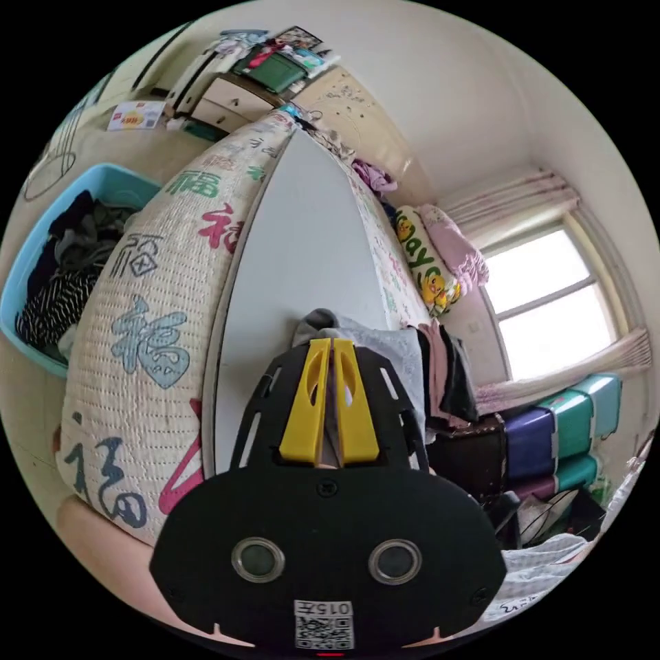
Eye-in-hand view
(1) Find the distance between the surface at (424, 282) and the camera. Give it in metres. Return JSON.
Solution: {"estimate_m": 1.54}
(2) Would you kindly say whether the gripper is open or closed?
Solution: Closed, or very nearly so
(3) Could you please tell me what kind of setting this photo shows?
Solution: It shows an indoor room that looks like a bedroom, with a window and household belongings around.
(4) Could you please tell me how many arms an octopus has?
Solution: An octopus has eight arms.
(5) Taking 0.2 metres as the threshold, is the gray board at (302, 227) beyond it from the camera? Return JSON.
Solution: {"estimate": true}
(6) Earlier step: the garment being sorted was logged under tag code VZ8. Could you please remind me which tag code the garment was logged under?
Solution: The garment was logged under tag code VZ8.
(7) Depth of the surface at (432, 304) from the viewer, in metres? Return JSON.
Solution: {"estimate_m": 1.66}
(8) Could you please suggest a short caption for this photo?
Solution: Gripper's fisheye view of a lived-in room
